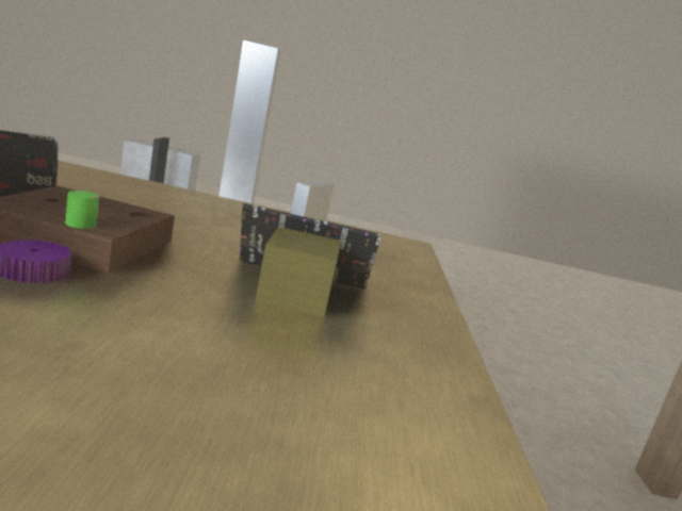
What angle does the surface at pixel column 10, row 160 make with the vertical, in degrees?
21
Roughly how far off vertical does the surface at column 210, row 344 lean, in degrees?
90
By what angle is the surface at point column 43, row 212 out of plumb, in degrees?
90
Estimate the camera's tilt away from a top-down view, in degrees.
74
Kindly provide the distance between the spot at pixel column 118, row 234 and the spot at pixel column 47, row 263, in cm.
7.2
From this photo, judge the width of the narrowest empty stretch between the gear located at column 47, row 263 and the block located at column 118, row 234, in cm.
0.7
